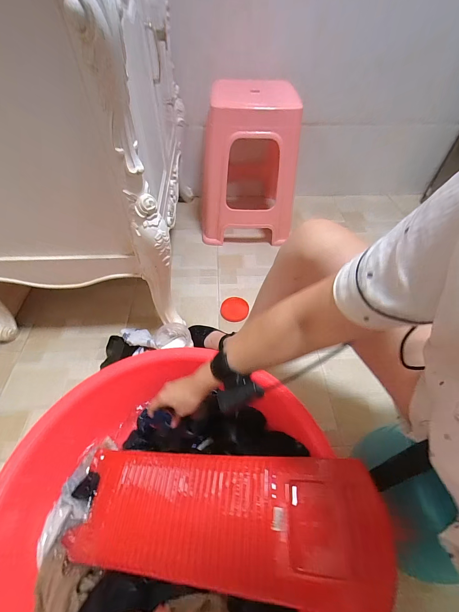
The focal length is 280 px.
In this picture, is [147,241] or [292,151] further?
[292,151]

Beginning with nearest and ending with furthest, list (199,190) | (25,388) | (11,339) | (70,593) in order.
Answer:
(70,593) → (25,388) → (11,339) → (199,190)

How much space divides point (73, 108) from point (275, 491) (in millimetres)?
689

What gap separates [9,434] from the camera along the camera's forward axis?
27.17 inches

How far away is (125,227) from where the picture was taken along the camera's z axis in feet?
1.894

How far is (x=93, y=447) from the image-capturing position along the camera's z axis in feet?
2.065

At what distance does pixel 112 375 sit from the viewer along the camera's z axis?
601 millimetres

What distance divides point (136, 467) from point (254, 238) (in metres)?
0.950

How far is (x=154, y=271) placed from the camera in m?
0.659

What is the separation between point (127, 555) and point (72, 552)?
108mm

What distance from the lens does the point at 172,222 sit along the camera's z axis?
2.800ft

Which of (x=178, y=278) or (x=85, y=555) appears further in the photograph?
(x=178, y=278)

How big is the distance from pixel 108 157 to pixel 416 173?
151.7 cm

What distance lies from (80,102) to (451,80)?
1.452 m

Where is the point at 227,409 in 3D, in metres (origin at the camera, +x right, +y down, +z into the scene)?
(-0.002, 0.156, 0.417)

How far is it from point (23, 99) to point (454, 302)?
571 millimetres

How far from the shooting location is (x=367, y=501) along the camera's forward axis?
1.375 feet

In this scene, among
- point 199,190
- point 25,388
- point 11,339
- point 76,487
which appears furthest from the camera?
point 199,190

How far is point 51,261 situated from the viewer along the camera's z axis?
662mm

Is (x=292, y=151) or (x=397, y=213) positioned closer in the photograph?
(x=292, y=151)

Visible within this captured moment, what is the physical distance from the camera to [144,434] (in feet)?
2.056

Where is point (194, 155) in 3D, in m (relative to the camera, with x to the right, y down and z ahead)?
(-0.163, -0.701, 1.293)

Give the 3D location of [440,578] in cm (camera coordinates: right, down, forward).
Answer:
(37.9, 49.0, 49.7)
